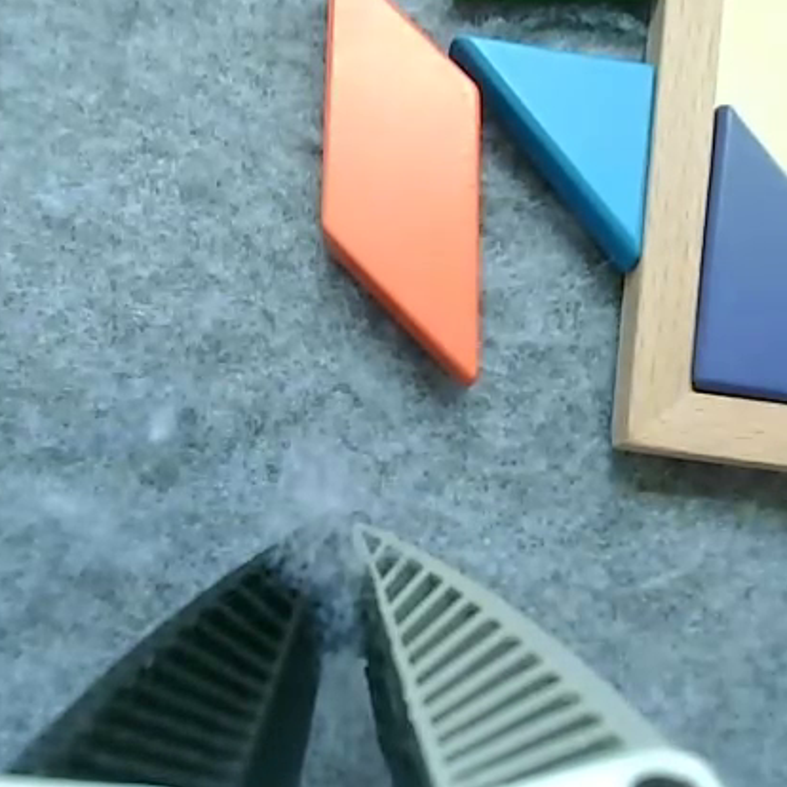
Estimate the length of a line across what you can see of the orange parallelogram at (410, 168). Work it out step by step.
Real size ~ 2.4 cm
Edge pixels: (324, 168), (478, 168)
Apparent size = 478 - 324 = 154 px
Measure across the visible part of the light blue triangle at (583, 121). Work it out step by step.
Real size ~ 2.5 cm
Edge pixels: (535, 160), (652, 66)
Apparent size = sqrt((652 - 535)**2 + (160 - 66)**2) = 150 px
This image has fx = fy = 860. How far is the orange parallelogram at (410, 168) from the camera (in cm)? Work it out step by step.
Distance from the camera = focal length * real size / apparent size = 860 * 2.4 / 154 = 13.4 cm
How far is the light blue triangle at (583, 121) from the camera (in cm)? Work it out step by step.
Distance from the camera = focal length * real size / apparent size = 860 * 2.5 / 150 = 14.3 cm
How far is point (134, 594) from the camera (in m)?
0.134
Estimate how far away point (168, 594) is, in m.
0.134
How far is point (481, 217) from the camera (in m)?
0.145
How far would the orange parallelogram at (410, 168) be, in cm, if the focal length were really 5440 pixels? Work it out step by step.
Distance from the camera = focal length * real size / apparent size = 5440 * 2.4 / 154 = 84.8 cm
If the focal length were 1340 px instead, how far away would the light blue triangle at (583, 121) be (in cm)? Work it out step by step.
Distance from the camera = focal length * real size / apparent size = 1340 * 2.5 / 150 = 22.3 cm
